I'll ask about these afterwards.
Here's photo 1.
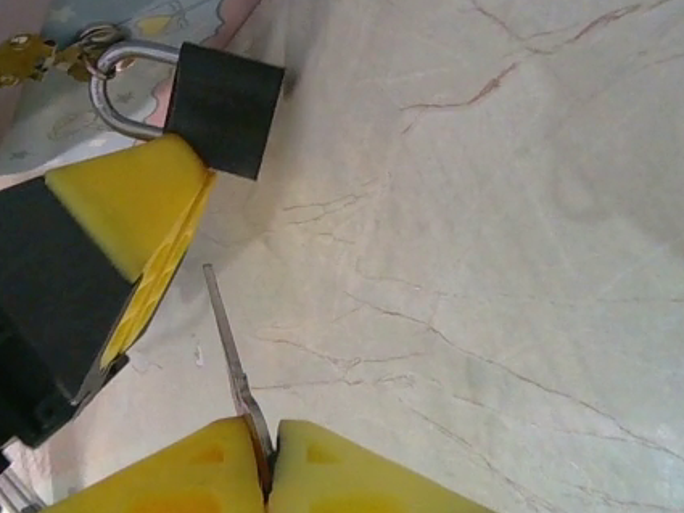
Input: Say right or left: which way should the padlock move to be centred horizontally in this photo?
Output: Right.
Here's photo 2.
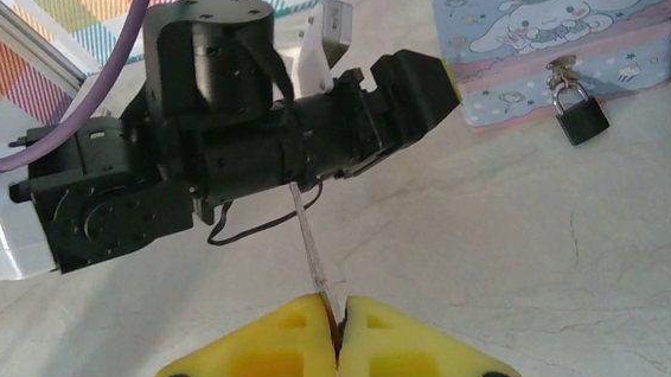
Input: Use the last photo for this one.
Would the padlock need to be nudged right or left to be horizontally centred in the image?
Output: Left.
